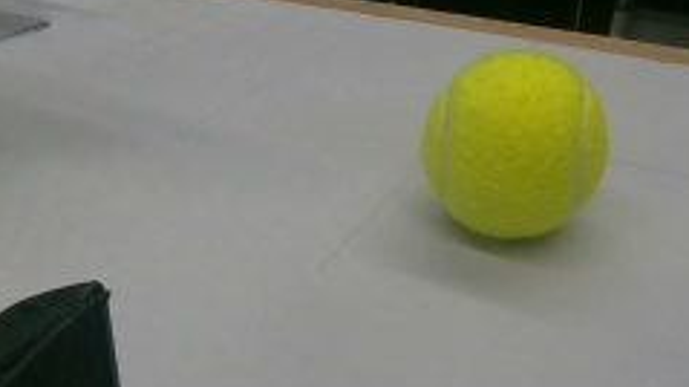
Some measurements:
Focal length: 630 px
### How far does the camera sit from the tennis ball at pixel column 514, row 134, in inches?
7.7 in

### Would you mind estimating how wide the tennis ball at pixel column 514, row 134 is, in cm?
6.0 cm

